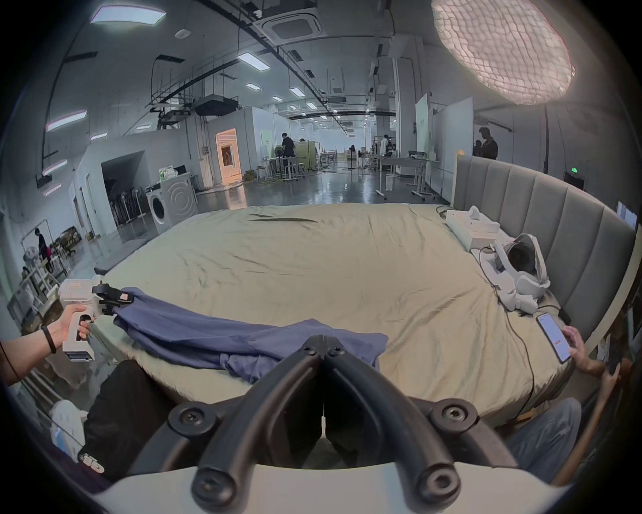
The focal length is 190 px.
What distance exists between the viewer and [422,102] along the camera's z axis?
2716 mm

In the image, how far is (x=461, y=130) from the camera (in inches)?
74.87

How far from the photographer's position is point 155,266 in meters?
0.641

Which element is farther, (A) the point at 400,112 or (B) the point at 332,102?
(B) the point at 332,102

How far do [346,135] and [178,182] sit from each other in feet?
18.658

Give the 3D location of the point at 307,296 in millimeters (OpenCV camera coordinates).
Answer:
(-32, 96, 456)

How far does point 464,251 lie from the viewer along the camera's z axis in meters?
0.581

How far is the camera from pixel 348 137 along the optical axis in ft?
19.028

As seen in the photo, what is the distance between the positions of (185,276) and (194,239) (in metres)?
0.389

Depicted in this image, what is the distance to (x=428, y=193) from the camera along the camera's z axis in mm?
3246

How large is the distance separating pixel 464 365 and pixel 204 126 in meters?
8.717

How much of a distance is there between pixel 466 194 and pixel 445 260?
649 millimetres

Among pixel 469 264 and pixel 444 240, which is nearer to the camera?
pixel 469 264

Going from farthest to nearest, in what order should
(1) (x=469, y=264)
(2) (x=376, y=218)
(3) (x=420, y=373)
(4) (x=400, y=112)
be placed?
(4) (x=400, y=112) → (2) (x=376, y=218) → (1) (x=469, y=264) → (3) (x=420, y=373)

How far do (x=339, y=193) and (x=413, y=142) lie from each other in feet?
10.919

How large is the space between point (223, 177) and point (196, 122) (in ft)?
8.345

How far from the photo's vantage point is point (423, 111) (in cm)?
279.1

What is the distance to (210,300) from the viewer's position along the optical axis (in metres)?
0.452

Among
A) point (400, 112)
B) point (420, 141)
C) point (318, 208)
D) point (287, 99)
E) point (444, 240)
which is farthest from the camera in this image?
point (287, 99)

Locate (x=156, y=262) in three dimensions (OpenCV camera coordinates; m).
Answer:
(-0.765, 0.026, 0.670)

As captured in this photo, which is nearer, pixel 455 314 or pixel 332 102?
pixel 455 314

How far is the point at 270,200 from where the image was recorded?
11.866ft

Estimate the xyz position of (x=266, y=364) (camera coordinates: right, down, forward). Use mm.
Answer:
(-91, 178, 277)
